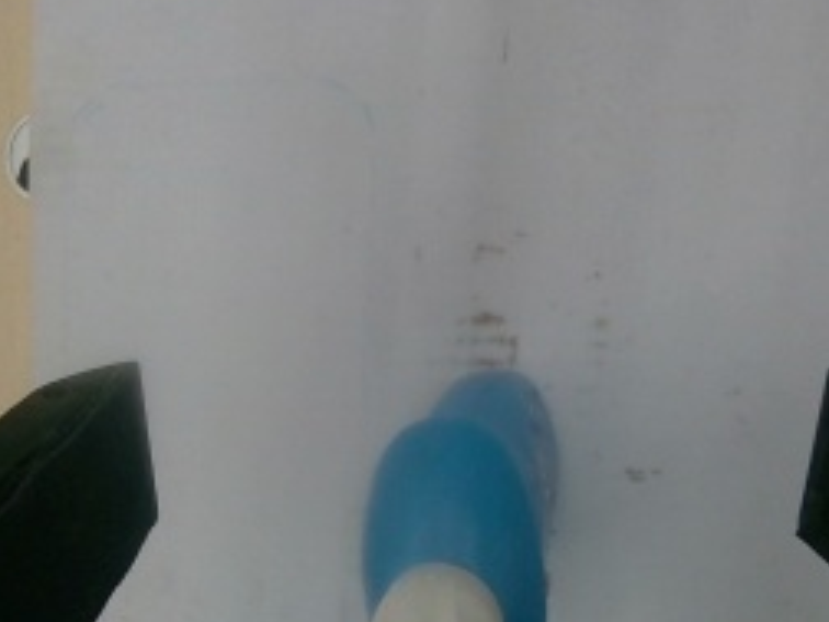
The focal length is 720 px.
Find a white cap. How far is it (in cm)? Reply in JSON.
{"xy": [439, 620], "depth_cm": 16.9}
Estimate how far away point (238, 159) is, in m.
0.375
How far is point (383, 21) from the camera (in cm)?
35.3
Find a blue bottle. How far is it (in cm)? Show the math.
Pixel: (465, 468)
Endpoints: (366, 551), (541, 551)
Size in the image = 541 - 366 = 175 px
Actual size ≈ 4.8 cm
Distance = focal length × actual size / size in the image = 720 × 4.8 / 175 = 19.7 cm
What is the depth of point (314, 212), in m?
0.368
